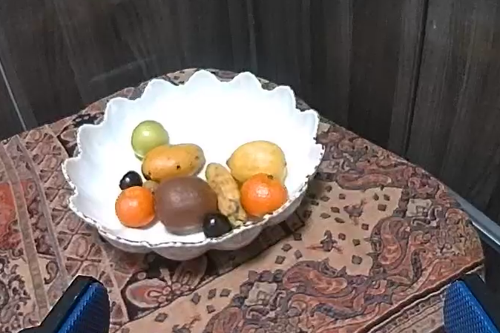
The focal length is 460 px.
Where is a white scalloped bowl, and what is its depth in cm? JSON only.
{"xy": [214, 113], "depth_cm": 58.1}
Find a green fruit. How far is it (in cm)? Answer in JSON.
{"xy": [147, 137], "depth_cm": 52.9}
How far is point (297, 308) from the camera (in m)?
0.40
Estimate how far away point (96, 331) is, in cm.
10.2
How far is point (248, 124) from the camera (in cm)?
56.5
